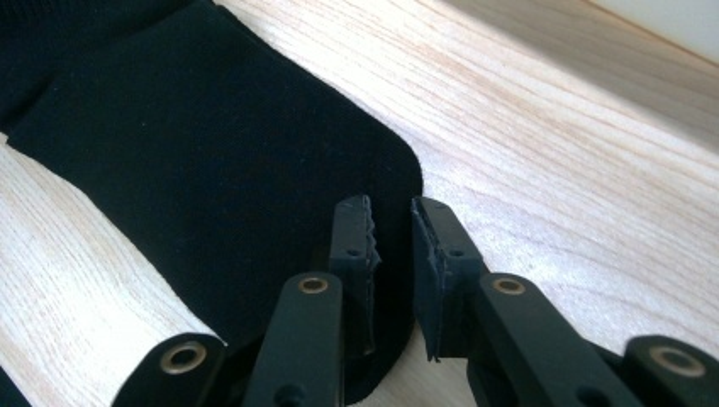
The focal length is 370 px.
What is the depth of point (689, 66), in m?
0.11
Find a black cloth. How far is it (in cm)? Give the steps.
Position in the image: (216, 148)
Edges: (143, 254), (286, 60)
Apparent span = √((286 − 143)² + (254 − 60)²) = 241 px
True span ≈ 7.8 cm
Distance = focal length × true span / apparent span = 370 × 7.8 / 241 = 12.0 cm
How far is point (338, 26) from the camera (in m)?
0.14
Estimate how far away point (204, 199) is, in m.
0.11
